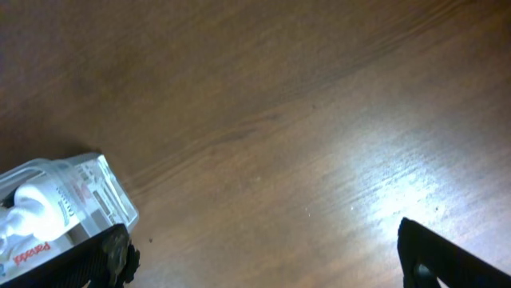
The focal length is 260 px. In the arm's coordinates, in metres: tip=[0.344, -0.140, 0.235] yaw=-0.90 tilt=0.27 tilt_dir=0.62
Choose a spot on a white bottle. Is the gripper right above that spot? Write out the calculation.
White bottle: at (41, 216)
Where the gripper would land: (251, 139)
Gap right in the picture ≈ -0.200 m
Gap up in the picture ≈ -0.059 m
Picture right, in the arm's axes = (cos(yaw), sin(yaw)) = (cos(-0.90), sin(-0.90)) = (0.622, -0.783)
Picture up, in the arm's axes = (-sin(yaw), cos(yaw)) = (0.783, 0.622)
Move = gap right × picture right + gap up × picture up = -0.200 × (0.622, -0.783) + (-0.059) × (0.783, 0.622) = (-0.171, 0.120) m
New position = tip + move = (0.344, -0.140) + (-0.171, 0.120) = (0.173, -0.020) m
Distance to move = √((-0.171)² + 0.120²) = 0.209 m
Lined up (within 0.02 m)? 0.209 ≥ 0.02, so no
